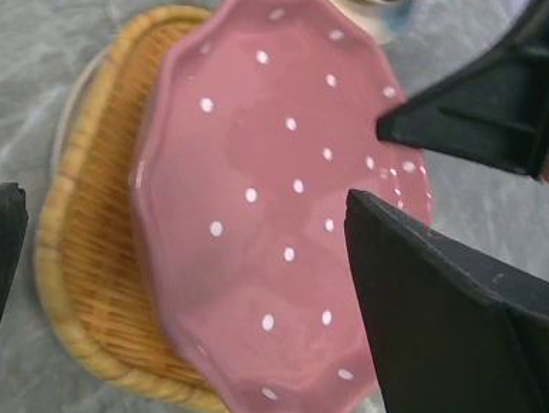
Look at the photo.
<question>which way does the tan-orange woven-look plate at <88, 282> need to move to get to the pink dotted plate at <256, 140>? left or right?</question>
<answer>Right.</answer>
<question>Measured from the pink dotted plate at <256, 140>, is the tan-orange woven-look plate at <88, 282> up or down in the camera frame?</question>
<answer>Down.</answer>
